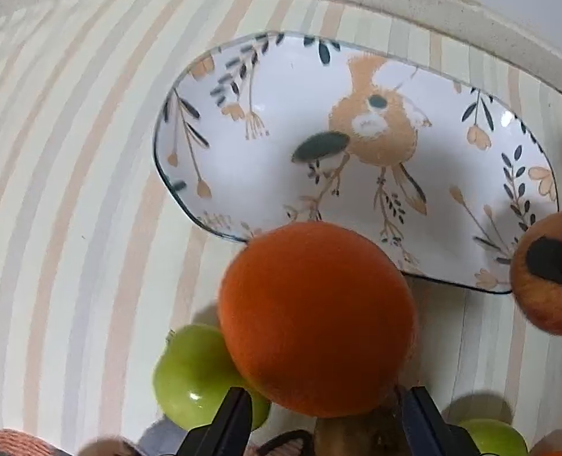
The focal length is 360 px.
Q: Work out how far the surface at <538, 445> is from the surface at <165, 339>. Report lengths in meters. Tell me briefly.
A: The distance of the surface at <538, 445> from the surface at <165, 339> is about 0.279 m.
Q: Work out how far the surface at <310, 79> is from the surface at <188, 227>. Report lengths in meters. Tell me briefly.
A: The distance of the surface at <310, 79> from the surface at <188, 227> is about 0.131 m.
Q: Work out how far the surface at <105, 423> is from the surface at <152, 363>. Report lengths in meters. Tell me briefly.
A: The distance of the surface at <105, 423> from the surface at <152, 363> is about 0.052 m.
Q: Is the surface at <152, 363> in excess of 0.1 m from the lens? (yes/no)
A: yes
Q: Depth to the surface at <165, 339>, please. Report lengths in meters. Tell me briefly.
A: The distance from the camera to the surface at <165, 339> is 0.193 m.
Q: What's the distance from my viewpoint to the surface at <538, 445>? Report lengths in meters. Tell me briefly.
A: From the lens, the surface at <538, 445> is about 0.178 m away.
